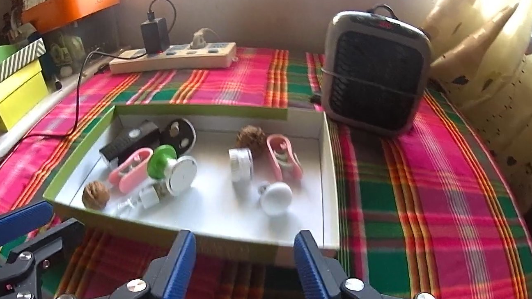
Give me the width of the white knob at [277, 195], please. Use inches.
0.9 inches
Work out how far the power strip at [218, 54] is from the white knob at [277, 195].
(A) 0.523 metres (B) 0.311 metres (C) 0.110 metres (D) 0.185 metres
B
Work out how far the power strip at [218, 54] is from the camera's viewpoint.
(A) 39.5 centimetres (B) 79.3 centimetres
A
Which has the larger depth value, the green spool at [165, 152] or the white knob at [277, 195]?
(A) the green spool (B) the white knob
A
